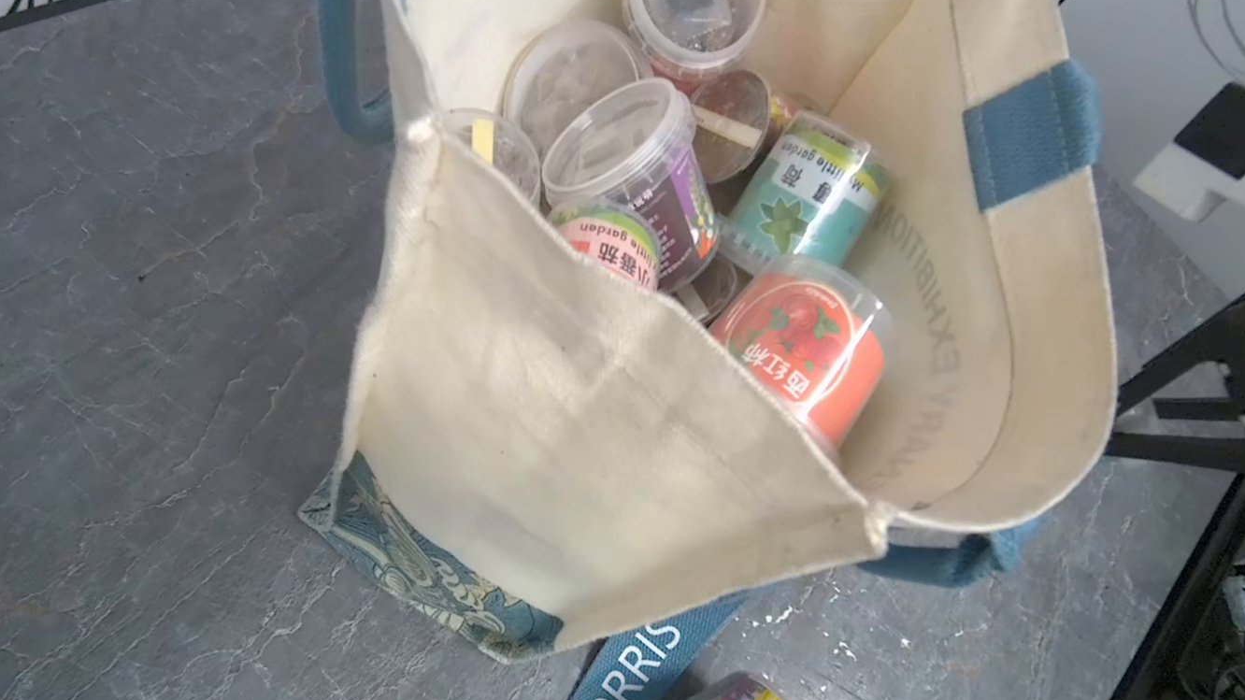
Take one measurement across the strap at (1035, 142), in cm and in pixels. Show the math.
Physical size ≈ 3.8 cm
Edge pixels: (1011, 89), (1054, 181)
Apparent size = sqrt((1054 - 1011)^2 + (181 - 89)^2) = 102 px
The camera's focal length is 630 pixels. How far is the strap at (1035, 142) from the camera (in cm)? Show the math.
Depth = focal length * physical size / apparent size = 630 * 3.8 / 102 = 23.5 cm
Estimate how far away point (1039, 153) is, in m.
0.224
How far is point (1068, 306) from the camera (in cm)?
21.5
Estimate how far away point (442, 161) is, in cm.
12.0
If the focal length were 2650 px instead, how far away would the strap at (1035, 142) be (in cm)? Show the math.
Depth = focal length * physical size / apparent size = 2650 * 3.8 / 102 = 98.7 cm
